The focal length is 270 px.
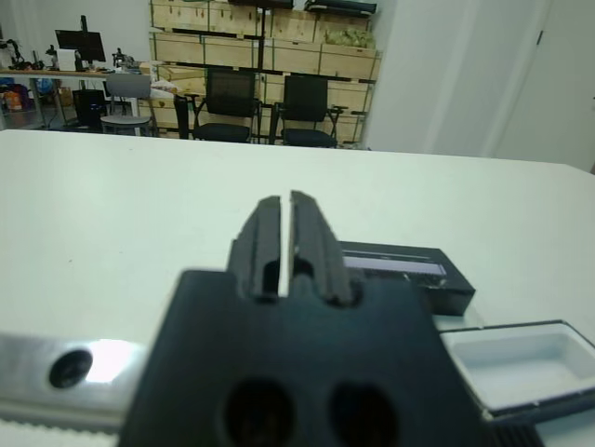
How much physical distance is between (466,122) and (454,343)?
3205 mm

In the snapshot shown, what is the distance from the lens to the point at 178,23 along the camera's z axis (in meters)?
2.575

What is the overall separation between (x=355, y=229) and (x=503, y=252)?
15.3 centimetres

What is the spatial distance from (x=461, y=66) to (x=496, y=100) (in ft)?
1.593

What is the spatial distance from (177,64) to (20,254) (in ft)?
9.954

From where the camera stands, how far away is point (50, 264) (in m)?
0.216

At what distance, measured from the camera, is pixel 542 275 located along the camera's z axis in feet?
0.841

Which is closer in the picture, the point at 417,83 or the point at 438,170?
the point at 438,170

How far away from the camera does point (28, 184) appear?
34.3 cm

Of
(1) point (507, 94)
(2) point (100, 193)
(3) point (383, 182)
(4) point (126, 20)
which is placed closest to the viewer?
(2) point (100, 193)

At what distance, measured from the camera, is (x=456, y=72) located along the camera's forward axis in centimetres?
248.7

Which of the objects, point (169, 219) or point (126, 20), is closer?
point (169, 219)

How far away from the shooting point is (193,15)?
2.548 meters

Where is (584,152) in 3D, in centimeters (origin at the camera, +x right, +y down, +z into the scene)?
(230.7, -55.3, 200.2)

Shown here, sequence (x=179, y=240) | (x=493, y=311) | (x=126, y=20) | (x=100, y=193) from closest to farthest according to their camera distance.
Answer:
(x=493, y=311)
(x=179, y=240)
(x=100, y=193)
(x=126, y=20)

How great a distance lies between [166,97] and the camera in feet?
8.250

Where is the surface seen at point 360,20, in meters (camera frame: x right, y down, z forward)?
(0.784, -2.023, 2.710)

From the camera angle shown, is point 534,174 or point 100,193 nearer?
point 100,193

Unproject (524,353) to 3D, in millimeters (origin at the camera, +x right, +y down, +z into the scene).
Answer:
(151, 80, 166)

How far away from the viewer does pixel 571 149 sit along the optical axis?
208.9 cm

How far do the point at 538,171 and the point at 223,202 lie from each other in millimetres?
719

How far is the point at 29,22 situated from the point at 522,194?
486.3 cm

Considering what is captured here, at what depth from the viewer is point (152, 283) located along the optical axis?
0.207m
